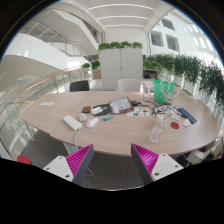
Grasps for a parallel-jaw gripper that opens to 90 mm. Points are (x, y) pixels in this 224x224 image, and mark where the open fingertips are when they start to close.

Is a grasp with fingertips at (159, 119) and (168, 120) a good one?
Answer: No

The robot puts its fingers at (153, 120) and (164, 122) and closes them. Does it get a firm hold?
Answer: Yes

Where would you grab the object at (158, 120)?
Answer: [[153, 122], [164, 124]]

